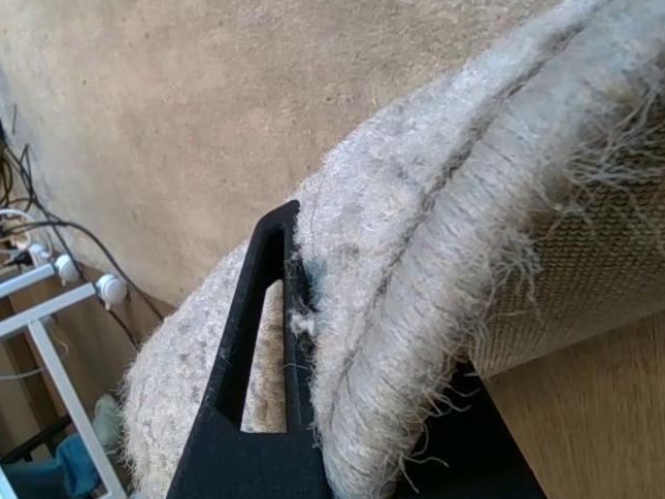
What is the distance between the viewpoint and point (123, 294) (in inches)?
42.96

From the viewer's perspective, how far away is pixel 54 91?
3.227ft

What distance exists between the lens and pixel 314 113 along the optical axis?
53.3cm

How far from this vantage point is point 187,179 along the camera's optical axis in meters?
0.75

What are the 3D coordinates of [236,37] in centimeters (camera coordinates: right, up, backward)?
(-8.6, 18.2, -56.8)

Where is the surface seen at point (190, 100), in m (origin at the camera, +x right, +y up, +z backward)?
(-0.151, 0.153, -0.677)

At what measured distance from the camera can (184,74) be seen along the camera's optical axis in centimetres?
66.6

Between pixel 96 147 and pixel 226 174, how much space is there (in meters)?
0.35

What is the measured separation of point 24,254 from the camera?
4.734 ft

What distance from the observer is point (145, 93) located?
2.457 ft

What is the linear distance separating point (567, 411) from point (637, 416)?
0.175ft

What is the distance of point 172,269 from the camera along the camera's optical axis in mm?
884

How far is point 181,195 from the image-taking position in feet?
2.56

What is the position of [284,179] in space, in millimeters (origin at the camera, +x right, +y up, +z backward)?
(-48, 62, -604)

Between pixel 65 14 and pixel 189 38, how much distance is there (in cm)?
31.7
